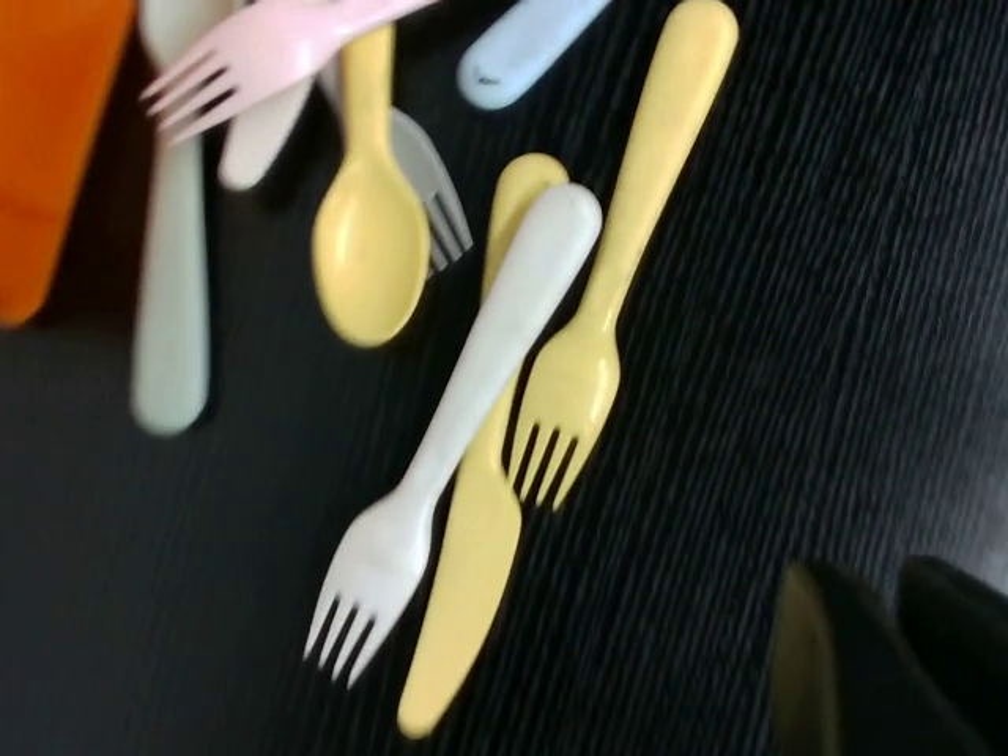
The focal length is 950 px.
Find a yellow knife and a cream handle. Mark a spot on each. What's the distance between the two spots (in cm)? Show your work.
Yellow knife: pixel (484, 515), depth ≈ 28.9 cm
Cream handle: pixel (698, 40), depth ≈ 28.9 cm
Offset in the image plane ≈ 15.8 cm
Depth offset = 28.9 - 28.9 = 0.0 cm
Distance = sqrt(offset in the image plane^2 + depth offset^2) = sqrt(15.8^2 + 0.0^2) = 15.8 cm
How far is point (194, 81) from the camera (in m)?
0.295
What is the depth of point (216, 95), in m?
0.294
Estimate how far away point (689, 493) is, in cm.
29.0
